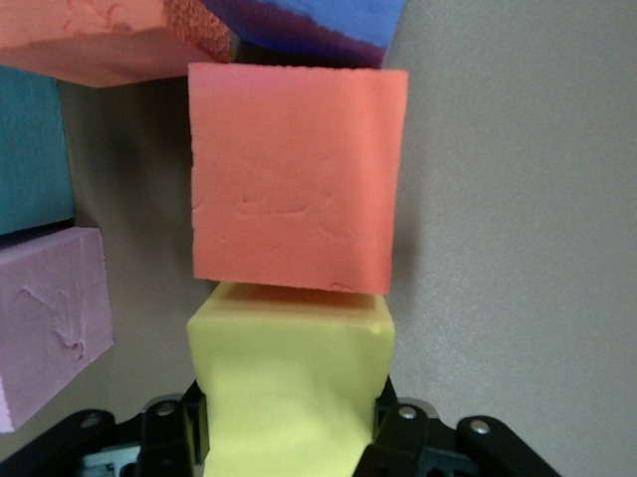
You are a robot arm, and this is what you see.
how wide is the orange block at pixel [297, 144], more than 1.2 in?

yes

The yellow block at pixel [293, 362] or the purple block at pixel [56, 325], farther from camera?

purple block

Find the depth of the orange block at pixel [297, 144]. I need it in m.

0.104

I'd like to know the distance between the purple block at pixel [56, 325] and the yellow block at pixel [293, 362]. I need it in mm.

103

